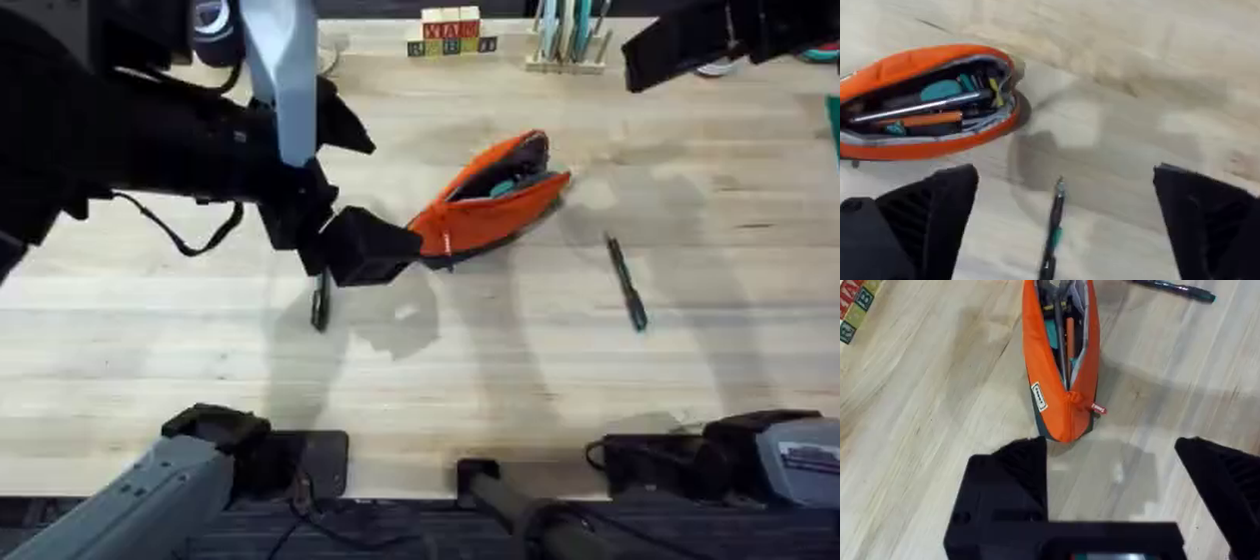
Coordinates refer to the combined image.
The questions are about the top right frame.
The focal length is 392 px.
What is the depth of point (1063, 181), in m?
0.438
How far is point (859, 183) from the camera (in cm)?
43.3
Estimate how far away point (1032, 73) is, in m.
0.426
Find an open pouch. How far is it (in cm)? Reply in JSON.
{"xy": [905, 103], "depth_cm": 39.3}
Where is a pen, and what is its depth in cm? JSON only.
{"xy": [1052, 232], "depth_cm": 43.8}
